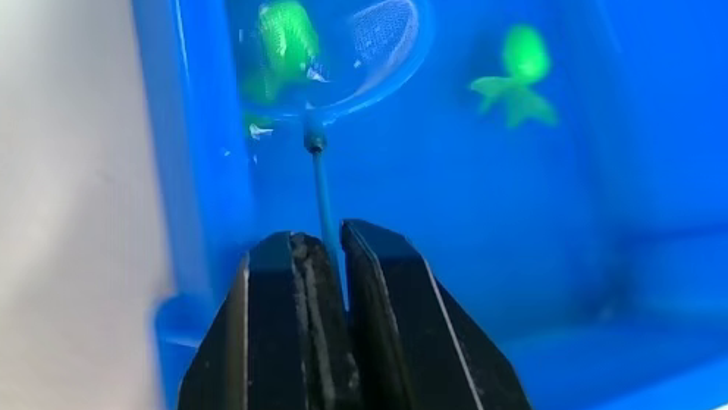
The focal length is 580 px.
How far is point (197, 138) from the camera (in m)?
0.097
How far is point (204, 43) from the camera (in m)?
0.100
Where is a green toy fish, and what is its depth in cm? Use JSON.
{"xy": [526, 56], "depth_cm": 18.7}
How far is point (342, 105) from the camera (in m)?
0.162
